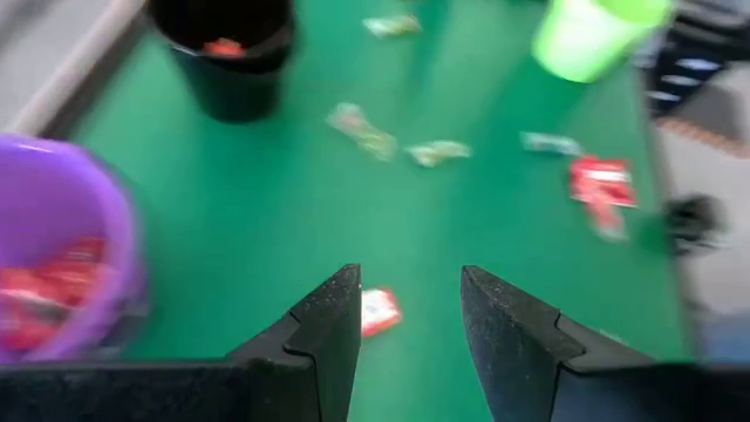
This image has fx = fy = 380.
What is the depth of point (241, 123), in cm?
44.1
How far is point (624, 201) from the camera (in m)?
0.494
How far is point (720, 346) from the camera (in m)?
0.431
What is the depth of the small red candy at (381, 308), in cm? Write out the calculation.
Physical size ≈ 4.1 cm
Opposite edges: (381, 288), (381, 332)
Apparent size = 332 − 288 = 44 px
Distance = focal length × physical size / apparent size = 380 × 4.1 / 44 = 35.4 cm
